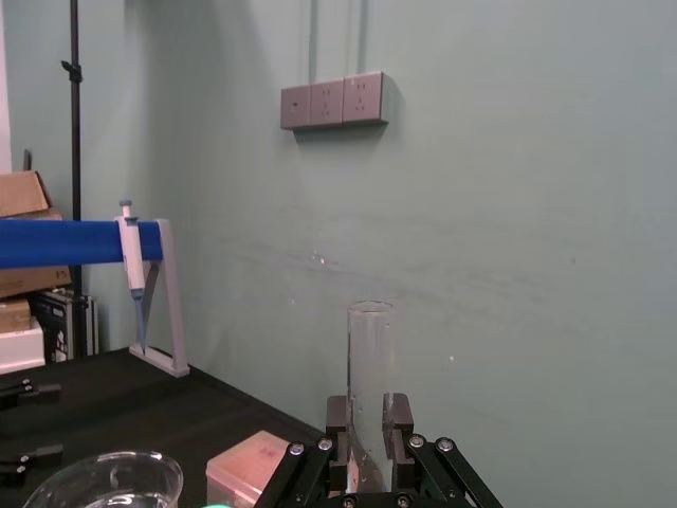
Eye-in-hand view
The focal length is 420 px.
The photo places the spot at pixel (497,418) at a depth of 72.7cm.
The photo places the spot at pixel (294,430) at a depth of 59.6cm.
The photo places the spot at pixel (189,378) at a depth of 74.0cm.
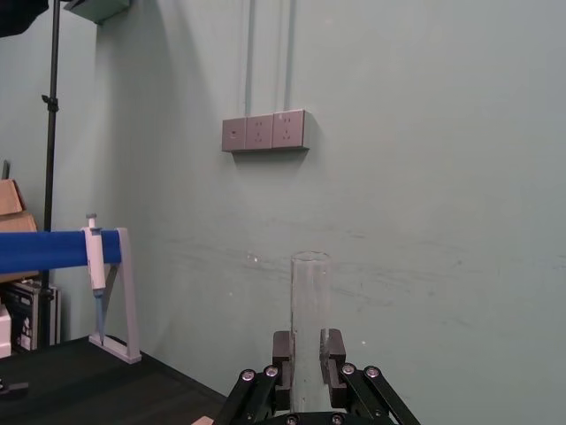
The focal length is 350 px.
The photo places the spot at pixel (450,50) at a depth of 67.0cm.
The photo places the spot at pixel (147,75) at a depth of 122.7cm.
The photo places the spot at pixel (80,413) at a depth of 54.9cm.
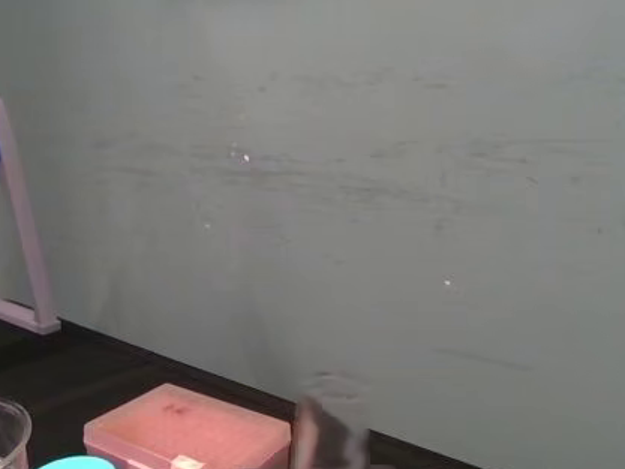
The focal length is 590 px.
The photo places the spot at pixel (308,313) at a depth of 87.3cm.
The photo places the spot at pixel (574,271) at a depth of 65.6cm.
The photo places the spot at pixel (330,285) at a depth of 84.0cm.
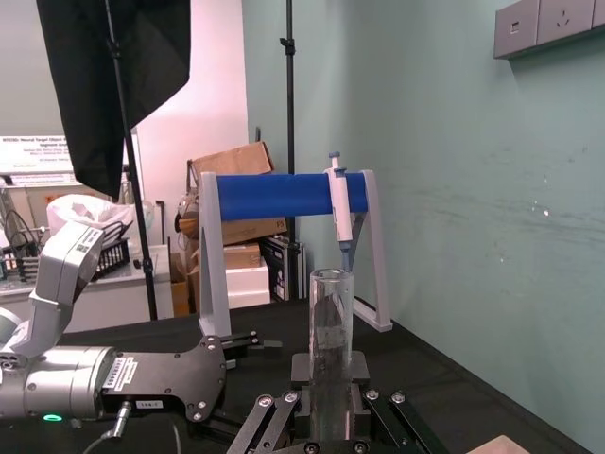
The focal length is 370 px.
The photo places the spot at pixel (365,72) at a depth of 119.3cm.
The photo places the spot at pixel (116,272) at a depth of 116.7cm.
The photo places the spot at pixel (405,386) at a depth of 49.2cm.
